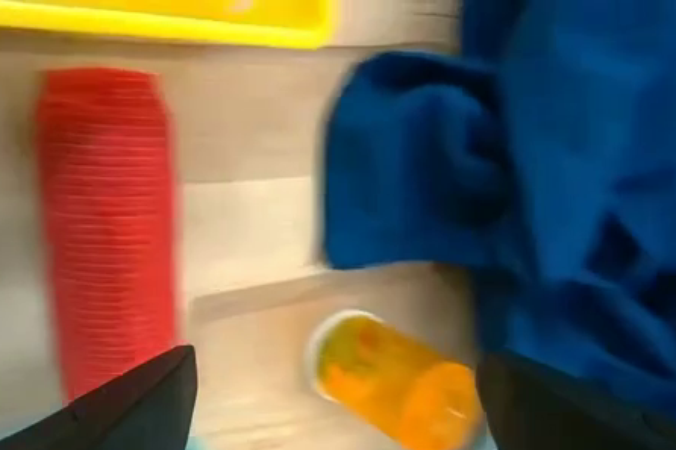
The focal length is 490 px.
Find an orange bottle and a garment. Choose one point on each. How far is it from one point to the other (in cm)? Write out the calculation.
Orange bottle: pixel (378, 371), depth ≈ 19.7 cm
Garment: pixel (553, 159), depth ≈ 18.9 cm
Difference in the image plane ≈ 10.7 cm
Depth difference = 19.7 − 18.9 = 0.8 cm
Distance = √(difference in the image plane² + depth difference²) = √(10.7² + 0.8²) = 10.7 cm
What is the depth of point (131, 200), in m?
0.138
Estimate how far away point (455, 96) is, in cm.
19.7
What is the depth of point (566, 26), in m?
0.181
